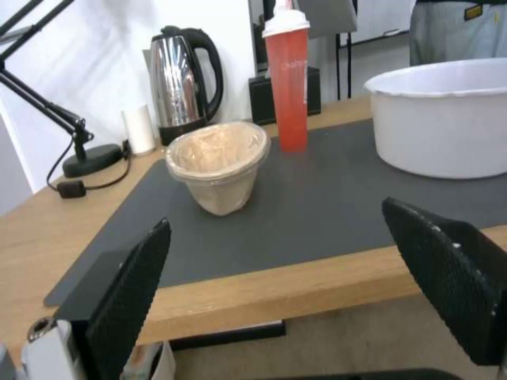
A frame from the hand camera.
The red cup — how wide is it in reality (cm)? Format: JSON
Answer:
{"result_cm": 7}
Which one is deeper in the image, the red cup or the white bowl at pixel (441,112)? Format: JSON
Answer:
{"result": "red cup"}
